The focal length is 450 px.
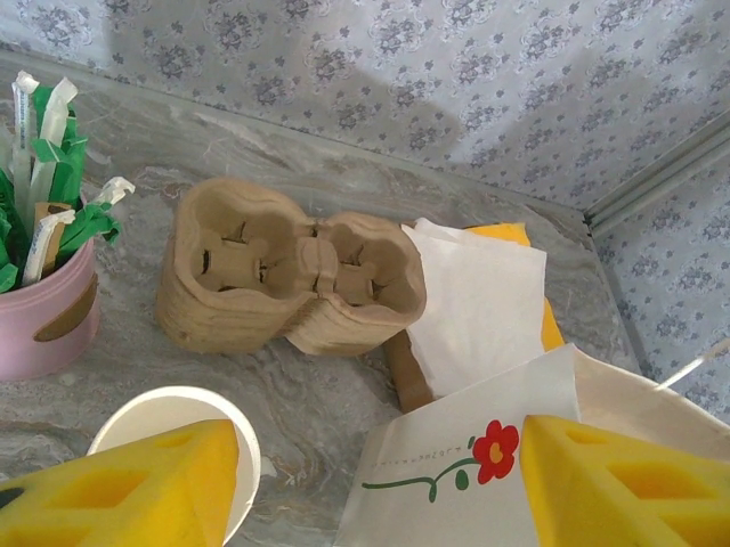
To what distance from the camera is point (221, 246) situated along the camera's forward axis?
14.24 inches

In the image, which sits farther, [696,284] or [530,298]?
[696,284]

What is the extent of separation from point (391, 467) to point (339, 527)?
8.3 cm

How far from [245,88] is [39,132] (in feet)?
1.148

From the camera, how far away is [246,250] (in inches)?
14.67

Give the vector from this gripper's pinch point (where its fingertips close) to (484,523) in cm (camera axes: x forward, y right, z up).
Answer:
(16.9, 6.6, -11.2)

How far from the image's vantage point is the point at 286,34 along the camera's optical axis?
20.12 inches

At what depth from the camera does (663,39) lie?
0.559 m

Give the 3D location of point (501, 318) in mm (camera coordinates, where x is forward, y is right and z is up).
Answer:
(547, 160, -54)

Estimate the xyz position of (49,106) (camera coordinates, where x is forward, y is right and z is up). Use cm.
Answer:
(24.4, -17.7, 9.3)

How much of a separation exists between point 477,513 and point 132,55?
580 millimetres

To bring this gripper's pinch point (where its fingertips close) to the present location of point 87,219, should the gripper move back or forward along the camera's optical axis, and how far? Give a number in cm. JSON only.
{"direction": "forward", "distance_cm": 14.1}

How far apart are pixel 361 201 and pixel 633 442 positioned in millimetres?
546

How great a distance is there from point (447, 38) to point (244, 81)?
0.838ft

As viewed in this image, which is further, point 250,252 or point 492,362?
point 492,362

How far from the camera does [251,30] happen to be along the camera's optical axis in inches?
19.76

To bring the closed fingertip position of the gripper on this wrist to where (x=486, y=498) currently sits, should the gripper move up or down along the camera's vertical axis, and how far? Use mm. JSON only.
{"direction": "down", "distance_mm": 101}

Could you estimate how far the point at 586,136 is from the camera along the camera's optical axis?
69.9cm

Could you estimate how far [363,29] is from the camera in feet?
1.686

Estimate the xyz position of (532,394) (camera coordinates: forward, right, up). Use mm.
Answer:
(276, 100, -75)

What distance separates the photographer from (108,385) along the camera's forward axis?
374 mm

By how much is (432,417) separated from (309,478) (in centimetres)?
13.7

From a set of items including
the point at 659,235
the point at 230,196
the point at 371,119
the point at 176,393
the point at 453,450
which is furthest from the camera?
the point at 659,235

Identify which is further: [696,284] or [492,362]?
[696,284]

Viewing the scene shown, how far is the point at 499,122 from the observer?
66.1 cm

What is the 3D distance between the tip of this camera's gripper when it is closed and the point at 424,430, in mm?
290

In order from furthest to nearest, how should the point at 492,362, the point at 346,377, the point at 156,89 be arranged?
1. the point at 156,89
2. the point at 492,362
3. the point at 346,377
